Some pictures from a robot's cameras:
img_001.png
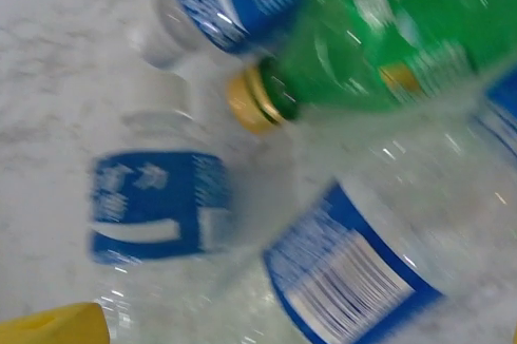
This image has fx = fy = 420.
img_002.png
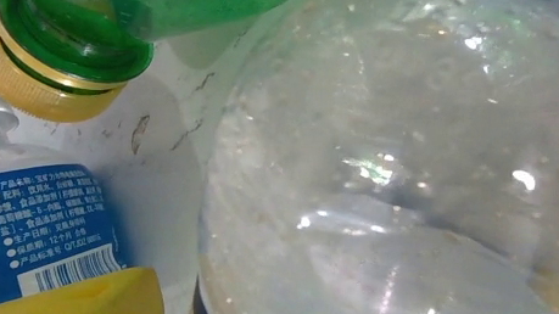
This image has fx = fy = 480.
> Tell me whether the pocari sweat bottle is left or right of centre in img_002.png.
right
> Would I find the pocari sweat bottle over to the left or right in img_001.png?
left
